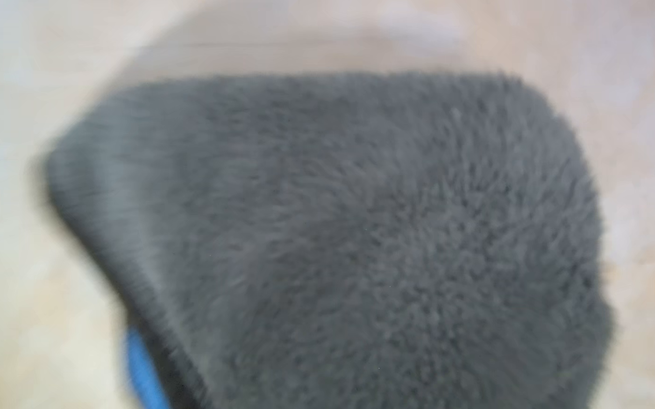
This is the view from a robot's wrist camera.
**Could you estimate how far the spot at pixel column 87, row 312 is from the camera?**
13.2 centimeters

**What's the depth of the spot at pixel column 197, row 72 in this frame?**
10.6 centimeters

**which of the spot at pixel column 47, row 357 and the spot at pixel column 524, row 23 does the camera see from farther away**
the spot at pixel column 47, row 357

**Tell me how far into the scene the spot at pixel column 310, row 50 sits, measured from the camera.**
10.0 centimeters

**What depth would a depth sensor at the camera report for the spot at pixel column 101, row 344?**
13.4 centimeters

